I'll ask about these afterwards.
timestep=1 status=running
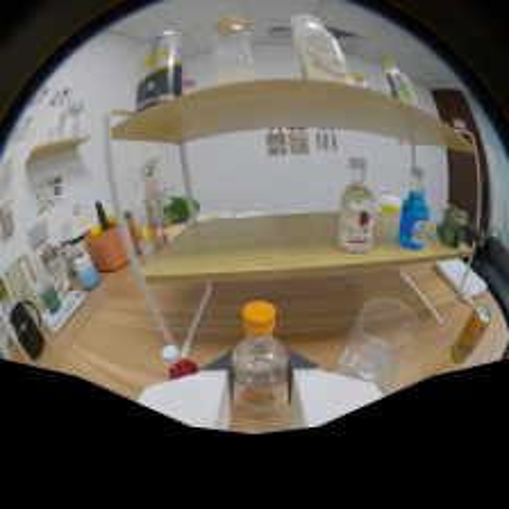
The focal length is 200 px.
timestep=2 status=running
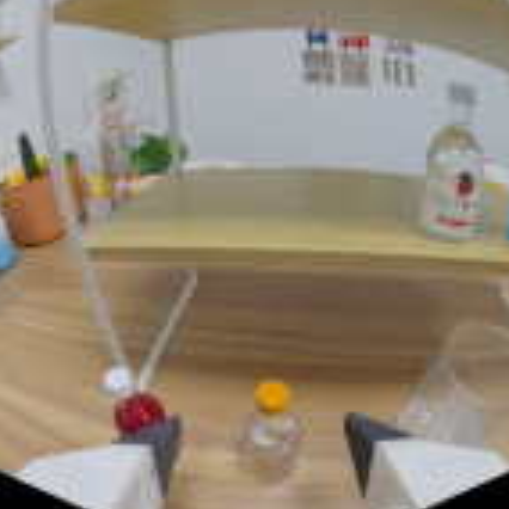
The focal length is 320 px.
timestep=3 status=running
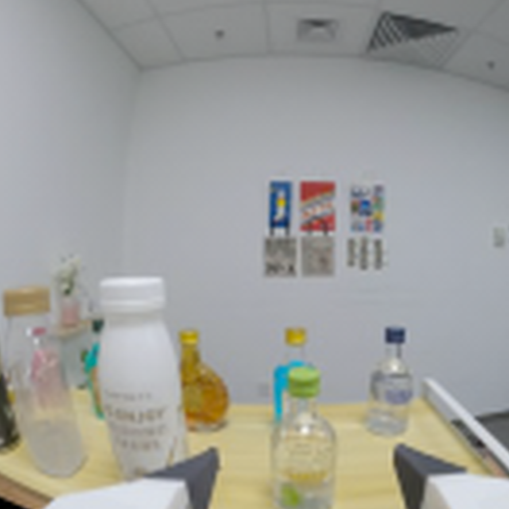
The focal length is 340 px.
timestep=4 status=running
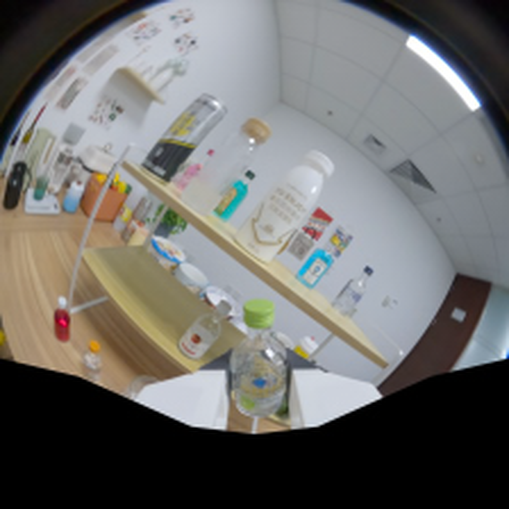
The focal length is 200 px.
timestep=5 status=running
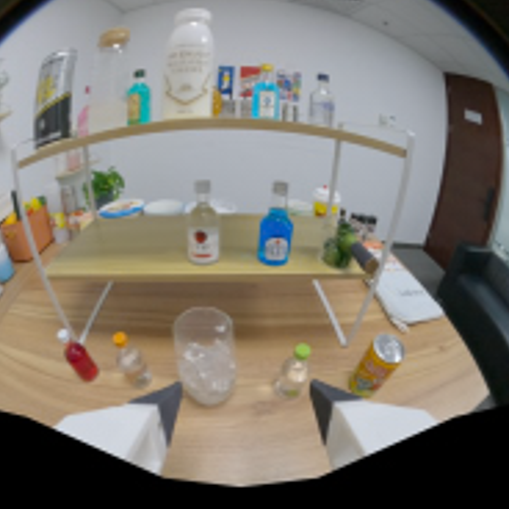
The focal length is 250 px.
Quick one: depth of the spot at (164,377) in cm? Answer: 30.6
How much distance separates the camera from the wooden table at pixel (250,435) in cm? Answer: 24.1
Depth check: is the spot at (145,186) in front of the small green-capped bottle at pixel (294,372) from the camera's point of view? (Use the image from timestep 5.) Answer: No
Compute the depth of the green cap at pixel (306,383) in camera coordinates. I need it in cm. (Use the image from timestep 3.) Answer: 16.6
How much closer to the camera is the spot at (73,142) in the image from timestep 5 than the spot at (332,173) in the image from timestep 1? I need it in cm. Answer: 160.7
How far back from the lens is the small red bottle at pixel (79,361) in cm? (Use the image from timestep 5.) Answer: 24.5
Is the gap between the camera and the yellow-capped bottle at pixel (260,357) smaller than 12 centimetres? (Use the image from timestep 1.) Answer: Yes
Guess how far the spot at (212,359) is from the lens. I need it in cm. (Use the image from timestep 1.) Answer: 26.5
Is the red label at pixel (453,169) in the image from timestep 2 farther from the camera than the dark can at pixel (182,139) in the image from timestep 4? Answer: No
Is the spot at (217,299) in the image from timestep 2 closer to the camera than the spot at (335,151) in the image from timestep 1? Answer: Yes
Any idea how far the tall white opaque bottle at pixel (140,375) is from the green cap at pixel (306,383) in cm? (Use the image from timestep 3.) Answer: 9.0
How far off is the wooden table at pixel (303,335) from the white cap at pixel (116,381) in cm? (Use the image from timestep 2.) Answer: 21.6
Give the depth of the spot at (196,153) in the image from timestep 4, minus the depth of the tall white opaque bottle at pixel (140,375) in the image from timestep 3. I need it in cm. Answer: 134.7
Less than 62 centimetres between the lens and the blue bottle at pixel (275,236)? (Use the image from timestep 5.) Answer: Yes
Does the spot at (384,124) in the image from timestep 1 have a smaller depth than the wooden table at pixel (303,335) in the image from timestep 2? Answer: Yes
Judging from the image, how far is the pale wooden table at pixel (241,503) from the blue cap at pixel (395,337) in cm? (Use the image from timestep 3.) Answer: 18.2
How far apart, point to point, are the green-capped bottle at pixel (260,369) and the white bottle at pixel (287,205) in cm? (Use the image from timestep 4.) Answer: 16.3
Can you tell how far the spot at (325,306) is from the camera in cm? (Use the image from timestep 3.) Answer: 195.9
